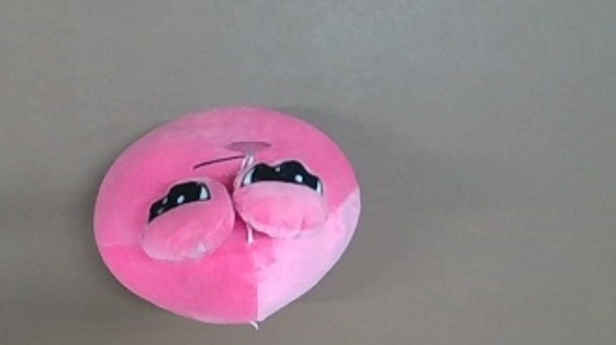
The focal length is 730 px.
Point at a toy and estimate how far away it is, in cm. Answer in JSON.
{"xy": [232, 230], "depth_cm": 44.1}
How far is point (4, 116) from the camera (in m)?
0.589
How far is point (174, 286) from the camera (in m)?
0.475
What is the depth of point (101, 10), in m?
0.573
